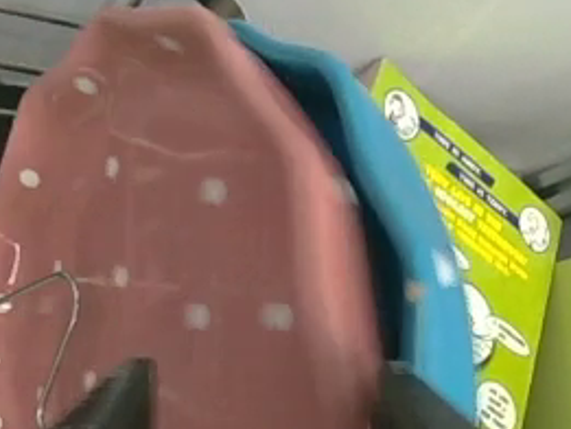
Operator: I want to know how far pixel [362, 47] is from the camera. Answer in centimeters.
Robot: 37.1 cm
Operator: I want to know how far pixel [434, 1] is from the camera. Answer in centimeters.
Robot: 34.0 cm
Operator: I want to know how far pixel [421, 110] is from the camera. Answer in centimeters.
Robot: 38.5 cm
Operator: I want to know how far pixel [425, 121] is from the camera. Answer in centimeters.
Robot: 38.5 cm
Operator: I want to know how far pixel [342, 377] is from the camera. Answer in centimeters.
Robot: 14.0 cm
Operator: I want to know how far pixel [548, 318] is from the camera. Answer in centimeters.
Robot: 40.8 cm
